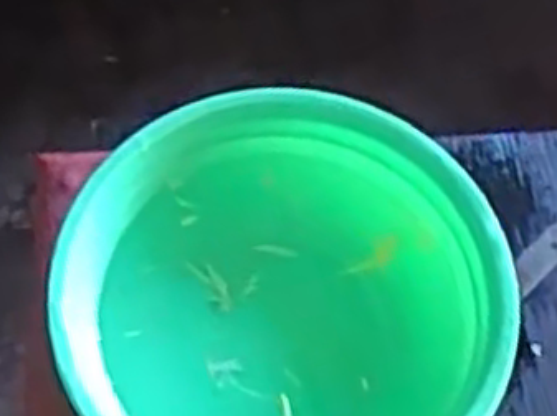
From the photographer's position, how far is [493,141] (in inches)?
28.84

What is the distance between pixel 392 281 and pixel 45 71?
112.8cm

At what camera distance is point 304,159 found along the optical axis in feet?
2.157

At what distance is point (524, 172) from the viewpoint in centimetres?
72.8

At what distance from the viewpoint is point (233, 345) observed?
0.650m

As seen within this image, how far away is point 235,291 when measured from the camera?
65.7 cm

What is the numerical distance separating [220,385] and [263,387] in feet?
0.077

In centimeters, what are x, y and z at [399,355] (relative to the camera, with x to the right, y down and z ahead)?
(6.5, 7.9, 63.4)

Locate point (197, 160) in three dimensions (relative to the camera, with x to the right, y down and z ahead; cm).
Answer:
(-4.6, -2.7, 65.6)

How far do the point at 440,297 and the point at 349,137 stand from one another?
3.97 inches

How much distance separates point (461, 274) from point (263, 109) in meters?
0.141

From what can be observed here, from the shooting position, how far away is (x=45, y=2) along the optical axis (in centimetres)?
161.4

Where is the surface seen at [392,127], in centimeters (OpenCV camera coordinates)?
(6.3, -4.5, 64.5)

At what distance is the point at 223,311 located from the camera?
0.653m

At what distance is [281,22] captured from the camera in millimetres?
1653

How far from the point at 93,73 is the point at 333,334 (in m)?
1.110

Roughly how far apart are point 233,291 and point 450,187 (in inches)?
5.25

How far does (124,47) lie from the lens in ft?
5.454
